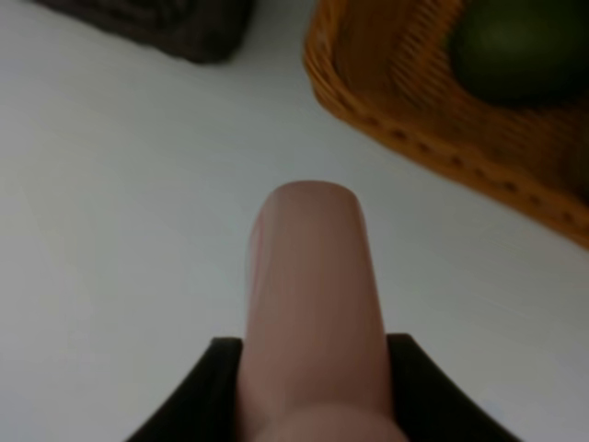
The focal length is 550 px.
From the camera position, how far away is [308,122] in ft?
1.109

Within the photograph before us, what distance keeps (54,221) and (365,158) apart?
0.199 m

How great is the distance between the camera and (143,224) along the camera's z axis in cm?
34.6

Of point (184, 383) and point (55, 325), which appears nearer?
point (184, 383)

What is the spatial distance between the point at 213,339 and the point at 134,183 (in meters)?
0.109

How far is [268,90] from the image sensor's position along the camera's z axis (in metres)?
0.342

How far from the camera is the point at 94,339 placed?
1.137ft

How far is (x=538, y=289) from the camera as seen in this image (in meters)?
0.318

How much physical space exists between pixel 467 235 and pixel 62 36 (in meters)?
0.280

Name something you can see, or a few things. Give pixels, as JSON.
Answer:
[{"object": "pink bottle", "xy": [312, 305]}]

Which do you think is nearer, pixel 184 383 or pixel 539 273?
pixel 184 383

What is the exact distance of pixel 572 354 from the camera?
1.030 ft

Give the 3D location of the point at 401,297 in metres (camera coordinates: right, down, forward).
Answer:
(0.064, 0.043, 0.326)

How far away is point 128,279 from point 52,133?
0.105m

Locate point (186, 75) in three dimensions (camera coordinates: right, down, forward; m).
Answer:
(-0.066, -0.093, 0.348)

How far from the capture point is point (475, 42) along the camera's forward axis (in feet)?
0.952

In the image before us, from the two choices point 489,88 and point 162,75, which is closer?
point 489,88

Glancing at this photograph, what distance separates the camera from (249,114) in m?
0.342
